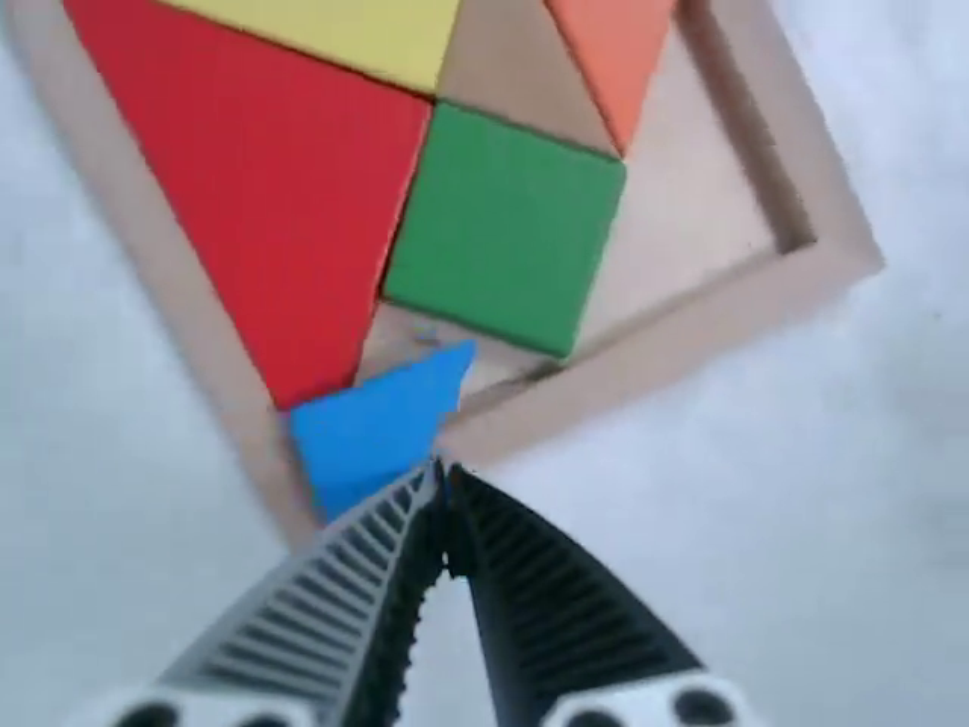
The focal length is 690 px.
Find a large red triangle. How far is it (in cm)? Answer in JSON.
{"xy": [259, 182], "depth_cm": 11.5}
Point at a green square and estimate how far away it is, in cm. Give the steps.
Location: (503, 227)
Endpoints: (472, 327), (535, 133)
Apparent size = sqrt((535 - 472)^2 + (327 - 133)^2) = 204 px
True size ≈ 3.4 cm
Distance from the camera = focal length * true size / apparent size = 690 * 3.4 / 204 = 11.5 cm
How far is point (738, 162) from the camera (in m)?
0.122
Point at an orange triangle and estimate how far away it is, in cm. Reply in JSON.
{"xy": [613, 46], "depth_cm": 11.5}
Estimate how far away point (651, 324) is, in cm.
12.3
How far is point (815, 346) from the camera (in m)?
0.127
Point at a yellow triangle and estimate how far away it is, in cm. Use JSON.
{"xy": [341, 31], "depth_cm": 11.2}
